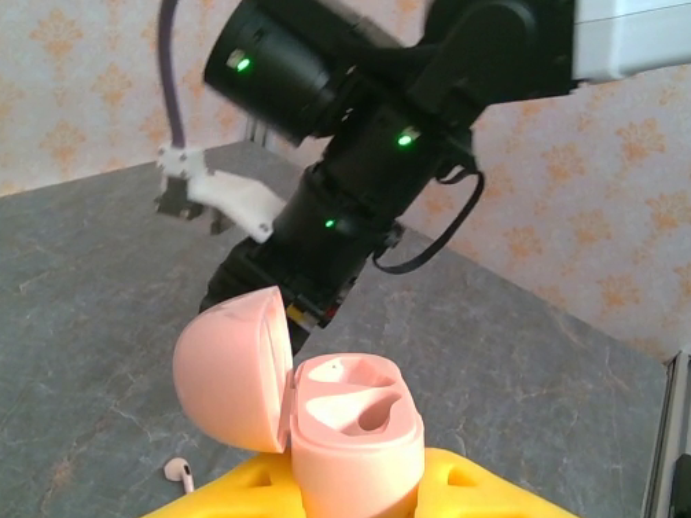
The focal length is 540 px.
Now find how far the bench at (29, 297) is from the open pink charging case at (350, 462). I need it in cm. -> 50.0 centimeters
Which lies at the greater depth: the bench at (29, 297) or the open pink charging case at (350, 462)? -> the bench
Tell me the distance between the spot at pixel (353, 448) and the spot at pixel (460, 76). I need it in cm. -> 19.6 centimeters
